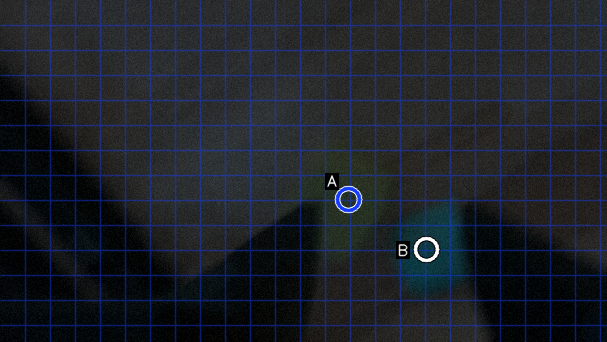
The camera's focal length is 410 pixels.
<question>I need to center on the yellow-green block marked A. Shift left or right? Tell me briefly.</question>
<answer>From what I can see, left.</answer>
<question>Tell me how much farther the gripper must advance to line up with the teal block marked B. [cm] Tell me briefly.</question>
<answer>4.0 centimeters or so.</answer>
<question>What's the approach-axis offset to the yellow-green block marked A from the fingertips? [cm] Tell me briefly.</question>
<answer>Roughly 2.8 centimeters ahead of the tips.</answer>
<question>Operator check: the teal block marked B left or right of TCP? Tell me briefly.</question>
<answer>Confirmed: right.</answer>
